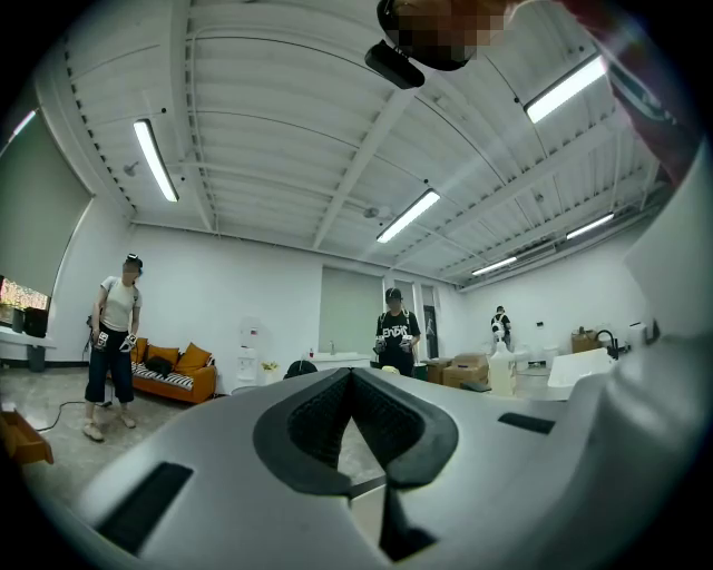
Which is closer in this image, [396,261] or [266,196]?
[266,196]

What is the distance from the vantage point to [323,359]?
7.768 feet

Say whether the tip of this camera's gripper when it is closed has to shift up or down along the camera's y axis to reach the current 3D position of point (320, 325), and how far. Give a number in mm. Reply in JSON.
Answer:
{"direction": "down", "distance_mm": 671}

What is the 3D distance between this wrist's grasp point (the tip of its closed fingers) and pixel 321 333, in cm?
291.9

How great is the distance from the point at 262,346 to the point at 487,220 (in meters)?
4.208

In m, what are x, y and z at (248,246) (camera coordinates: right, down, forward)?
(-1.851, -0.678, 2.667)

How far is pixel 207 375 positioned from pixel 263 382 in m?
0.784

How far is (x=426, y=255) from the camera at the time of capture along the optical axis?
361.0cm

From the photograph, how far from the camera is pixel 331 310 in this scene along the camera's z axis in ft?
10.108

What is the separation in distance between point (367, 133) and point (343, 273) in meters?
2.507

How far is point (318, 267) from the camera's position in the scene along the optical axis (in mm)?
3158

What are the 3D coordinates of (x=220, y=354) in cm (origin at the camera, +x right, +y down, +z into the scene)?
(-202.3, 106.1, 204.9)

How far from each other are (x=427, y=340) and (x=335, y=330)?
260.0cm

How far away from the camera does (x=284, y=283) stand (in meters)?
2.791

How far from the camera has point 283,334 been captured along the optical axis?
8.359ft

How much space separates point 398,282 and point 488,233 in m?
2.277

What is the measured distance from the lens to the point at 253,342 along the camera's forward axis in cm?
213.8

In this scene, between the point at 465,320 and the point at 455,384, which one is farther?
the point at 465,320

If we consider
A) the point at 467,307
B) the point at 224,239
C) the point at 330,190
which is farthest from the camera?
the point at 467,307

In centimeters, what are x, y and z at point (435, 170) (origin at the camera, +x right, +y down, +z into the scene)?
(94.7, -133.0, 162.9)

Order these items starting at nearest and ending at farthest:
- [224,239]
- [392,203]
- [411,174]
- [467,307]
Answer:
1. [411,174]
2. [392,203]
3. [224,239]
4. [467,307]

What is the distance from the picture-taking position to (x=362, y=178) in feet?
5.927

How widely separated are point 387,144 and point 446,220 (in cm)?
165.3

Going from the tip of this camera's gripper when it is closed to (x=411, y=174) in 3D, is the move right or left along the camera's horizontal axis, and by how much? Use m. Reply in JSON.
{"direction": "right", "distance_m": 0.669}

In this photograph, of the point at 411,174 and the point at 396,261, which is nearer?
the point at 411,174

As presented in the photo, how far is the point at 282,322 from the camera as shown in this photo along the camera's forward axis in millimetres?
2595

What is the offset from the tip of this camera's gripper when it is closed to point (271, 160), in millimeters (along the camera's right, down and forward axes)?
(-915, -1424, 1390)
